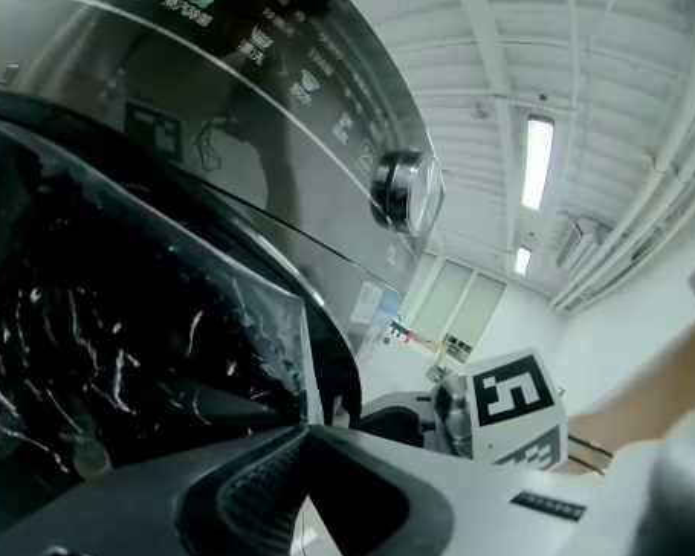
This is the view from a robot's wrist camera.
Which one is more in the foreground, pixel (x=491, y=191) or the control knob at (x=399, y=190)?
Answer: the control knob at (x=399, y=190)
What's the z-distance of pixel (x=417, y=177) from the camera?
Answer: 6.3 inches
Tell me if pixel (x=448, y=222) is beyond 120 inches from the camera.
Answer: yes
